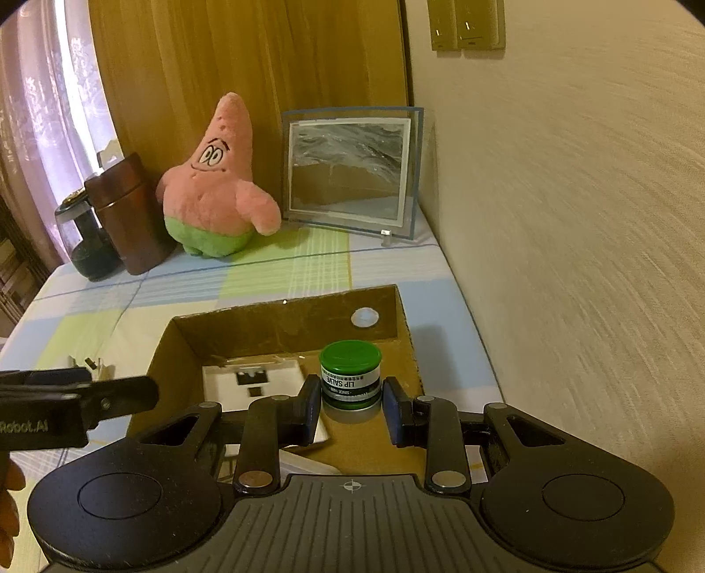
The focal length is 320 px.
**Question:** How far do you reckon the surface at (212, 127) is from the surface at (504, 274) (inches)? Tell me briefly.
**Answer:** approx 17 inches

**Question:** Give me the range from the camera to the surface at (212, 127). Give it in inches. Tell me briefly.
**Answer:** Around 16 inches.

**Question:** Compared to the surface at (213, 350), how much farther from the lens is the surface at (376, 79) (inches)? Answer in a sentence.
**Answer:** The surface at (376, 79) is 4 inches farther back.

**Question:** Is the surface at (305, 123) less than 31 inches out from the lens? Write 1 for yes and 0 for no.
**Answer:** 1

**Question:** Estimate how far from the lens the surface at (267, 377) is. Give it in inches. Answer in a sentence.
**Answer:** That's 12 inches.

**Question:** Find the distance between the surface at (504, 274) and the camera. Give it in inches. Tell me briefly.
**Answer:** Roughly 9 inches from the viewpoint.

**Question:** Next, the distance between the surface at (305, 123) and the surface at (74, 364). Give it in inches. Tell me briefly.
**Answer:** 19 inches

